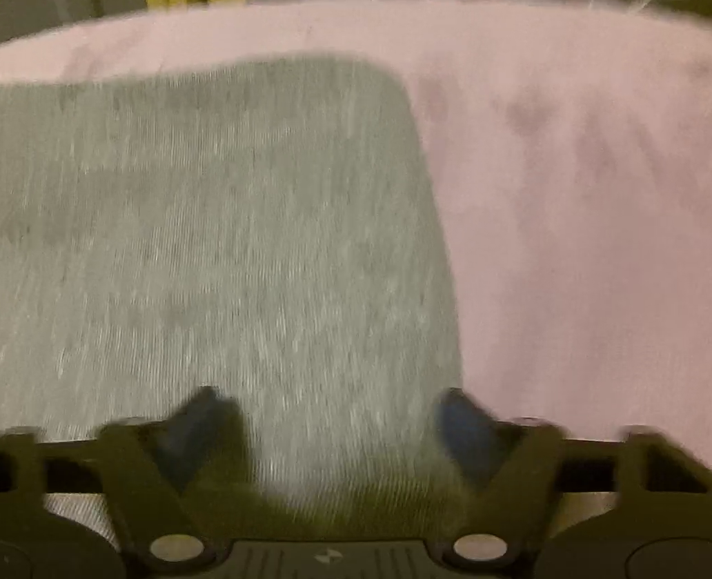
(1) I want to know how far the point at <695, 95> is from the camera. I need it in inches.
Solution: Approx. 12.3 in.
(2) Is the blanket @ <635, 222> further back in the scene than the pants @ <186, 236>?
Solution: Yes.
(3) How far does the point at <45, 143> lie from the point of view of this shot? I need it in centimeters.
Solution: Approx. 21.8 cm.
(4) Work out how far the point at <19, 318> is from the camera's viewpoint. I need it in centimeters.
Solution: Approx. 17.6 cm.
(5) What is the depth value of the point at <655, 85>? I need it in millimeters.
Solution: Approx. 318 mm.
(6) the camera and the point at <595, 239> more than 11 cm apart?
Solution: Yes.
